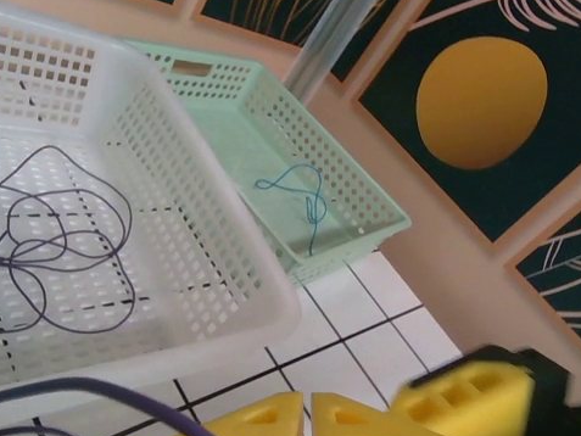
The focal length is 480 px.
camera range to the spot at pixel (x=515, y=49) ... 62 centimetres
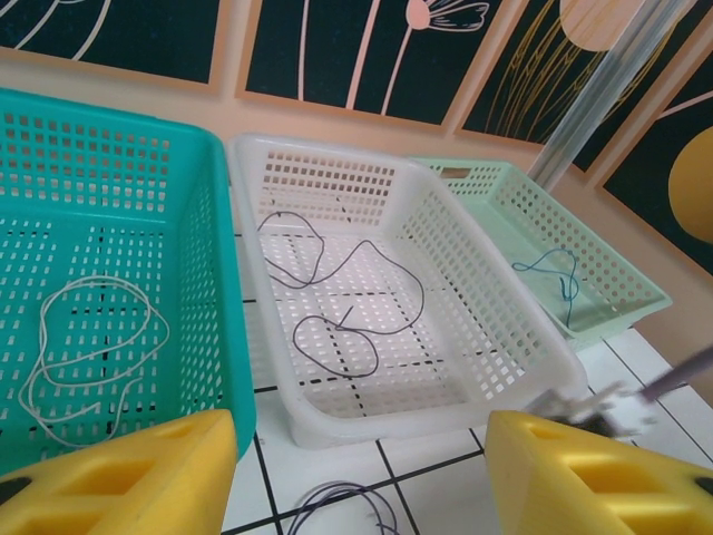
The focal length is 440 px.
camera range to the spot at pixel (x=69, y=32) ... 43 centimetres
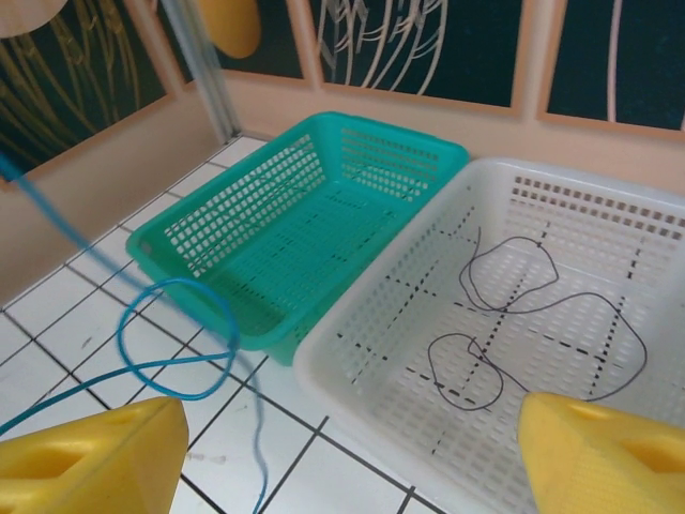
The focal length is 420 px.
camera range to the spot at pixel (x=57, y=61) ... 63 centimetres
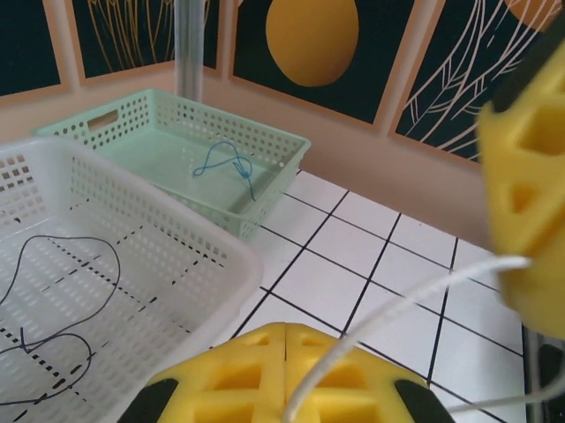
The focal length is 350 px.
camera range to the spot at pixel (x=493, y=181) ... 7 centimetres
